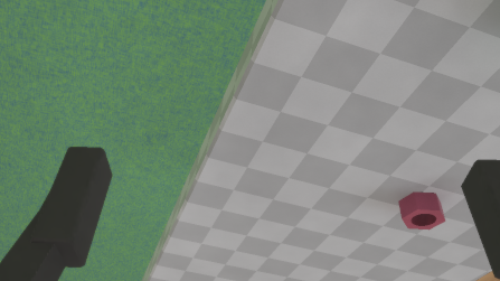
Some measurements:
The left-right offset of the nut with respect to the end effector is 9.8cm to the right.
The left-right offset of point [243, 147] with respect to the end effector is 2.0cm to the left.
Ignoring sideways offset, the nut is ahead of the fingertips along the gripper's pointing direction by 9.2cm.
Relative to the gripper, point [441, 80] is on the right.
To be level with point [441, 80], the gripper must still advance 10.0cm.
